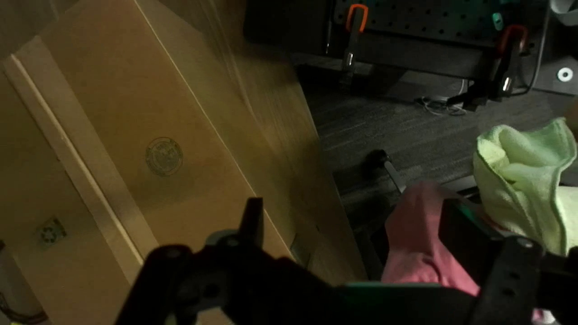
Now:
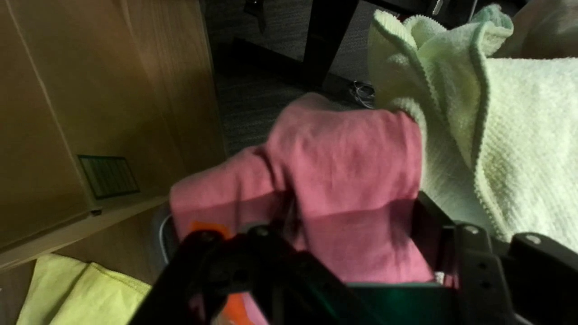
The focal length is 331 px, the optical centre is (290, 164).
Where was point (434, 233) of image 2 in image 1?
on the gripper
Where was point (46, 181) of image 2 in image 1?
hidden
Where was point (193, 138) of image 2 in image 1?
[313, 191]
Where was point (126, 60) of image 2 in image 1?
[264, 148]
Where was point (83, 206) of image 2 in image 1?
hidden
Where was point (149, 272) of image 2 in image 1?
hidden
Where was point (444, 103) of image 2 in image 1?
[539, 233]
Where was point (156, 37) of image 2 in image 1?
[274, 119]
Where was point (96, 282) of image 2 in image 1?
hidden
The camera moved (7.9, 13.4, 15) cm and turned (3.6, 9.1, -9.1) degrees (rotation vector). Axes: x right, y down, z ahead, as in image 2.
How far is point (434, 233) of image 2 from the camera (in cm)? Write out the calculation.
Match in image 1: it moves with the camera, so can't triangulate
Depth: about 14.6 cm
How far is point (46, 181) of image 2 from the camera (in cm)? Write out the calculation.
Match in image 1: hidden, so can't triangulate
Depth: about 24.4 cm
